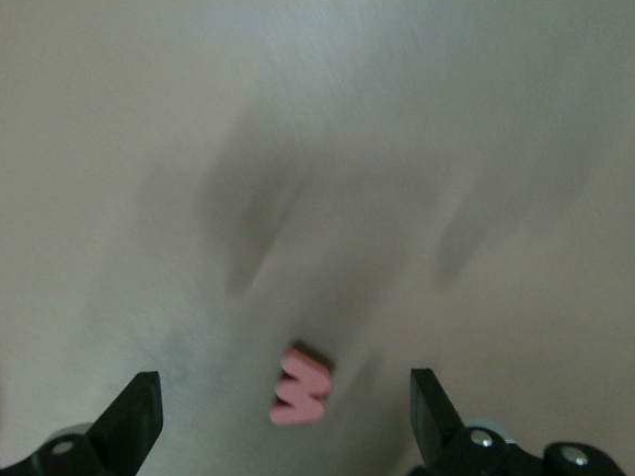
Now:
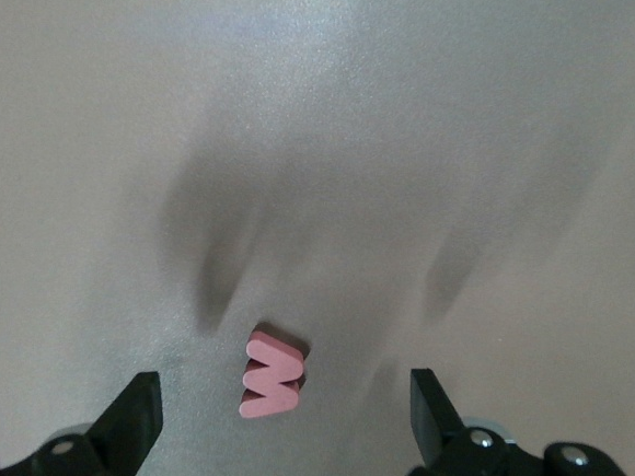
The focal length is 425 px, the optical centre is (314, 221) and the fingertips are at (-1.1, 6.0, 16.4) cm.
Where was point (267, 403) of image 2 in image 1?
[295, 412]
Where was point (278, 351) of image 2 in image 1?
[309, 368]
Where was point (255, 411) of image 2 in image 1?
[284, 419]
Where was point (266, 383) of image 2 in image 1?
[296, 394]
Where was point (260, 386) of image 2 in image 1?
[290, 397]
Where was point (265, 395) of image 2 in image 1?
[294, 405]
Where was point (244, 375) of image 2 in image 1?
[276, 384]
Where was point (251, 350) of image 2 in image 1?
[285, 364]
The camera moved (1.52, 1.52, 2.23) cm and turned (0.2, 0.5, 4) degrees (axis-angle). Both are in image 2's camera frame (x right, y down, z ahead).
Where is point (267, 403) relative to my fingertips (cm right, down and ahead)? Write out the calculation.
Match in image 1: (295, 412)
Lens distortion: small
Without the rotation = (295, 412) rotated by (-0.2, -0.5, -4) degrees = (305, 415)
Parallax in x = 305 - 267 = 38 px
Pixels from centre = 305 - 314 = -9 px
Depth = (focal length * move right - pixels from centre * move ahead) / parallax = (425 * 1.52 - (-9) * 2.23) / 38 = (646 - (-20.07)) / 38 = 666.07 / 38 = 17.5 cm
Right of the camera = (x - centre x) * depth / focal length = (267 - 314) * 17.5 / 425 = -1.9 cm
Down from the camera = (y - centre y) * depth / focal length = (403 - 221) * 17.5 / 425 = 7.5 cm
From the fingertips = (right, down, depth) - fingertips = (-1.9, 7.5, 17.5) - (-1.1, 6.0, 16.4) = (-0.8, 1.5, 1.1) cm
Between the fingers? maybe
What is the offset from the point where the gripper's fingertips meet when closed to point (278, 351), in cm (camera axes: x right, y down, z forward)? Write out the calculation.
Match in image 1: (309, 368)
Lens distortion: small
Without the rotation = (309, 368) rotated by (-0.2, -0.5, -4) degrees = (316, 370)
Parallax in x = 316 - 278 = 38 px
Pixels from centre = 316 - 314 = 2 px
Depth = (focal length * move right - pixels from centre * move ahead) / parallax = (425 * 1.52 - 2 * 2.23) / 38 = (646 - 4.46) / 38 = 641.54 / 38 = 16.9 cm
Right of the camera = (x - centre x) * depth / focal length = (278 - 314) * 16.9 / 425 = -1.4 cm
Down from the camera = (y - centre y) * depth / focal length = (351 - 221) * 16.9 / 425 = 5.2 cm
From the fingertips = (right, down, depth) - fingertips = (-1.4, 5.2, 16.9) - (-1.1, 6.0, 16.4) = (-0.3, -0.8, 0.5) cm
Between the fingers? maybe
